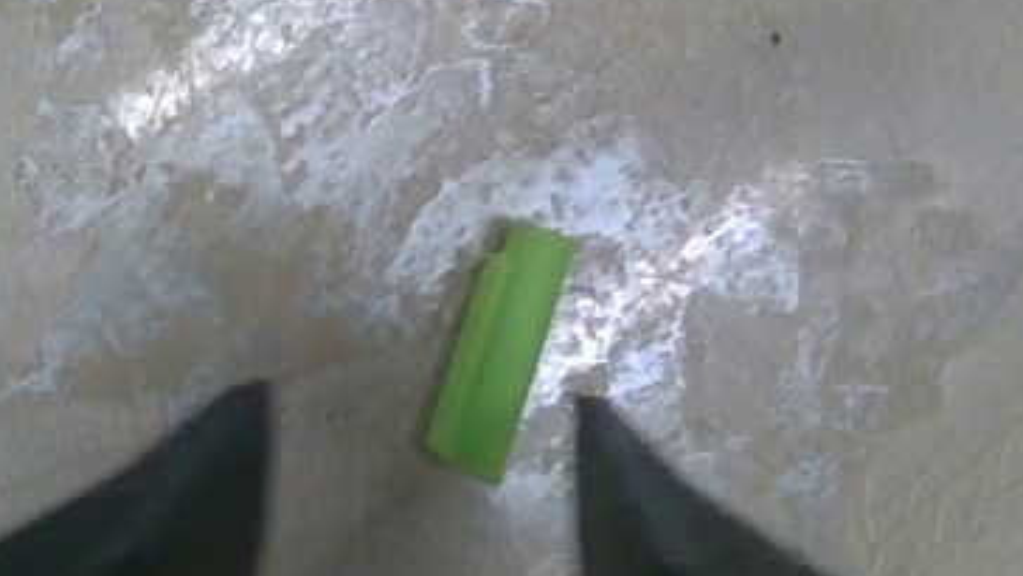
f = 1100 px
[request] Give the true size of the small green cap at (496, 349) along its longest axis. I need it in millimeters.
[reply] 41 millimeters
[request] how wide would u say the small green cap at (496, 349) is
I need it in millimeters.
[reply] 14 millimeters
